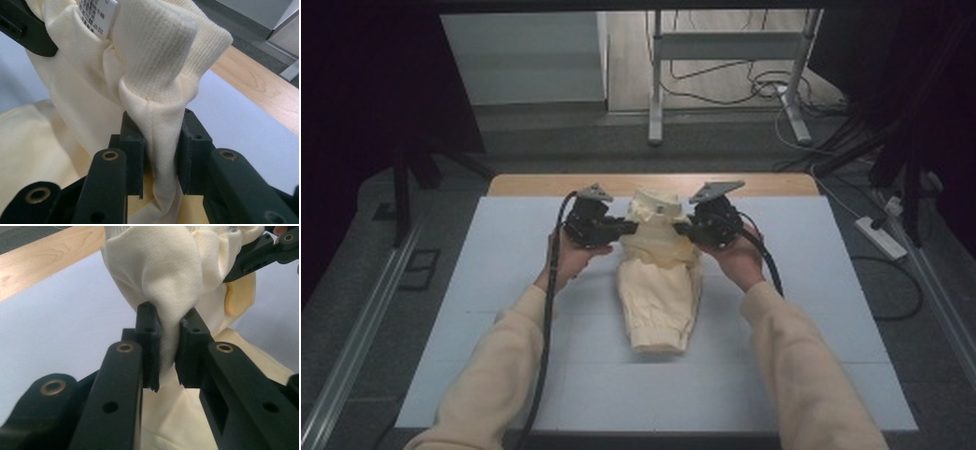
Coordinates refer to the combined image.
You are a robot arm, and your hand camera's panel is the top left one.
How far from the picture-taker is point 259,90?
0.294 metres

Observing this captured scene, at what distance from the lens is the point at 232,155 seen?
0.241ft

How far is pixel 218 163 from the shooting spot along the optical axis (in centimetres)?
6.8

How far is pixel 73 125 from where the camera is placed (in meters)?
0.146

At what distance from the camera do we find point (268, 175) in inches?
7.99

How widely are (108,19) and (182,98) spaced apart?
0.138 ft

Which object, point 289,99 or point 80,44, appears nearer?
point 80,44

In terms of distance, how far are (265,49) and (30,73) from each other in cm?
141.6

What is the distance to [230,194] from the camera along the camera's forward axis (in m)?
0.056

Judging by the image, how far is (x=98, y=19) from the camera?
3.09 inches

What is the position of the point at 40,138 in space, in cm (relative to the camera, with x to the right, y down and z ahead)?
(-10.3, 2.5, 18.5)

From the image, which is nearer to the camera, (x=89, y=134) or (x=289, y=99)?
(x=89, y=134)

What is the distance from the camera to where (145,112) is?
0.078 m

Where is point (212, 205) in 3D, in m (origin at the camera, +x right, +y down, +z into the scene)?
(0.022, 0.033, 0.072)

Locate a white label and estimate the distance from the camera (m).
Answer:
(96, 16), 0.078 m

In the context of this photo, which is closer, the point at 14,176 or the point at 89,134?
the point at 89,134

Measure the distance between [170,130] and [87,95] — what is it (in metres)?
0.060

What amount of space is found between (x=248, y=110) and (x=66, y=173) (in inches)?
8.22
